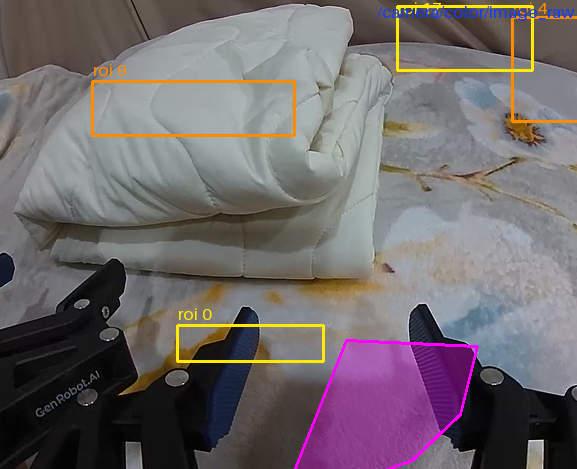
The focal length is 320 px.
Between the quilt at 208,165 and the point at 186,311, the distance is 3.5 inches.
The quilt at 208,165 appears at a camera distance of 5.3 inches.
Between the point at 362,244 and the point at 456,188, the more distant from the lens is the point at 456,188.
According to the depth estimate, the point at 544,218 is 7.7 inches from the camera.
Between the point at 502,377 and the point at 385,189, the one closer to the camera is the point at 502,377.
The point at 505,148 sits 10.3 inches from the camera.
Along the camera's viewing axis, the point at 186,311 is 7.0 inches out.
